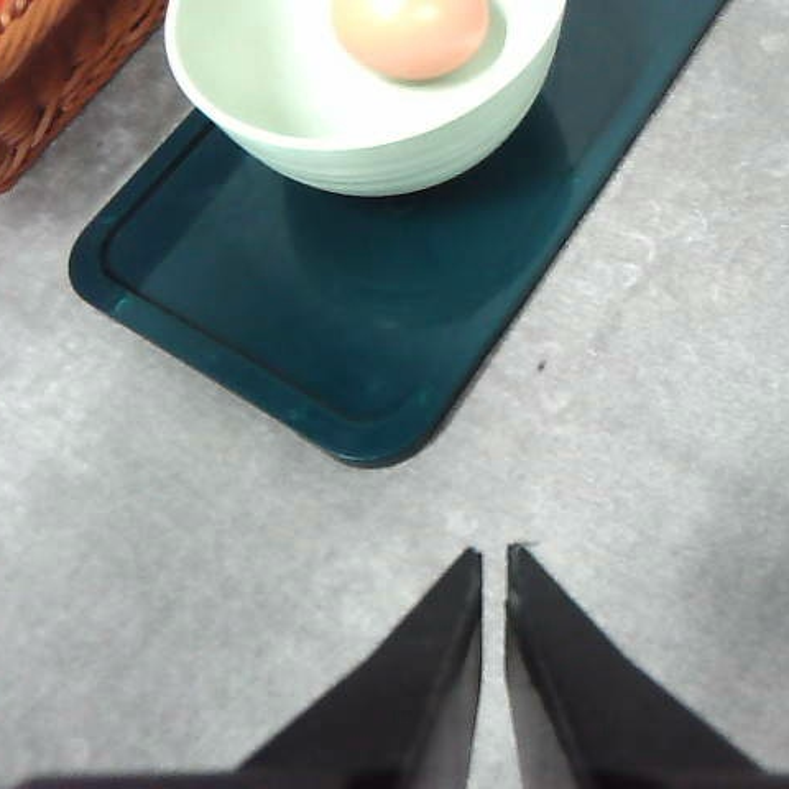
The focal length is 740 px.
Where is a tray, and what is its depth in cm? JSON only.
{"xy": [349, 313], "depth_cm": 26.5}
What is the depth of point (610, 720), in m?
0.07
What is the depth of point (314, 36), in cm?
28.7
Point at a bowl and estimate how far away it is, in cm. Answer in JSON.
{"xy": [265, 66], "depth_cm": 27.2}
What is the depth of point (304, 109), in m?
0.28
